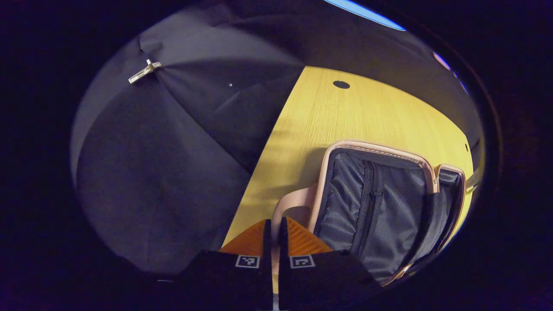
<question>What is the true 3D distance from the pale pink hard-shell suitcase at x=380, y=151 to the light wooden worktop at x=345, y=117?</question>
<answer>151 millimeters.</answer>
<question>Distance of the pale pink hard-shell suitcase at x=380, y=151 from the lens?</question>
<answer>157 millimeters.</answer>
<question>For this image, determine the depth of point x=284, y=231.</question>
<answer>106 millimeters.</answer>
<question>At what distance from the camera does the light wooden worktop at x=345, y=117 appear?</question>
<answer>274 millimeters.</answer>
<question>How far is point x=337, y=235 from me, looking through this camera?</question>
<answer>139 millimeters.</answer>
<question>Depth check: which is nearer the camera, point x=327, y=193 or point x=260, y=238?</question>
<answer>Point x=260, y=238.</answer>
<question>Tell me which of point x=258, y=259 and point x=321, y=138 is more distant from the lens.</question>
<answer>Point x=321, y=138.</answer>
